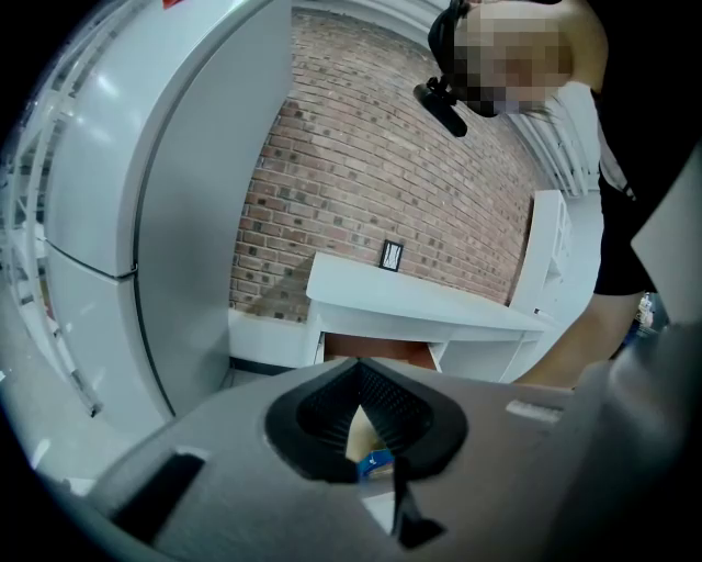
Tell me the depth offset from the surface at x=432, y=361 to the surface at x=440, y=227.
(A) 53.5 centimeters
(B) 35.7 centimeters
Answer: (A) 53.5 centimeters
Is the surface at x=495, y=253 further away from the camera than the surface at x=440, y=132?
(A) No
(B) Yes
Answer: (B) Yes
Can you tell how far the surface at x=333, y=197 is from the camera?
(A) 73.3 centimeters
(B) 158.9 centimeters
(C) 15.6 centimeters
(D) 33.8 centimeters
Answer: (A) 73.3 centimeters
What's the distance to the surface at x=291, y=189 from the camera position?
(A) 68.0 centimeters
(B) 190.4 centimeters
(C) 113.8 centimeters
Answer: (A) 68.0 centimeters
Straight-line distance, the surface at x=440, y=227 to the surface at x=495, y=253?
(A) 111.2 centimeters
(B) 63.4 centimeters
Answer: (B) 63.4 centimeters
